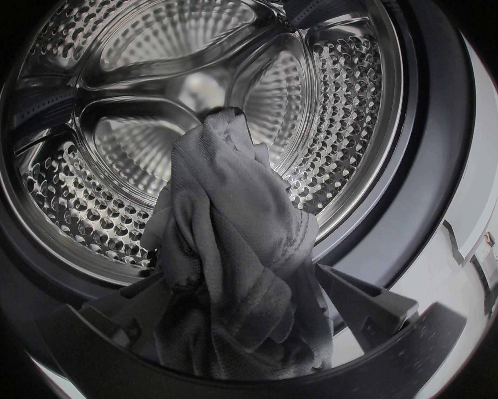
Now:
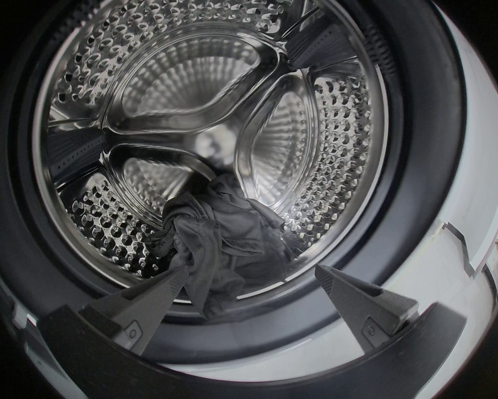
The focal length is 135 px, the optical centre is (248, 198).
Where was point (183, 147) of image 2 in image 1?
[164, 96]
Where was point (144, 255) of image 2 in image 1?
[114, 234]
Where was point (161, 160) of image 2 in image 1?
[138, 116]
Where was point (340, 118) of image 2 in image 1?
[340, 77]
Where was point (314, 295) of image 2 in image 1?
[336, 264]
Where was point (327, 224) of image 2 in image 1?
[329, 191]
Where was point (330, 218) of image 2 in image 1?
[332, 183]
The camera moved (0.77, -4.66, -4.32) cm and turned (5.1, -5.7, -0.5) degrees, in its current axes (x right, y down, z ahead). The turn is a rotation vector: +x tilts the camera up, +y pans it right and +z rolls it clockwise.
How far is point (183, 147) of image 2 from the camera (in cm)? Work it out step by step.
Match in image 1: (164, 96)
Lens distortion: too large to triangulate
Estimated depth ≈ 22.4 cm
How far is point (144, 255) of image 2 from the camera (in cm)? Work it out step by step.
Match in image 1: (114, 234)
Lens distortion: too large to triangulate
Estimated depth ≈ 20.8 cm
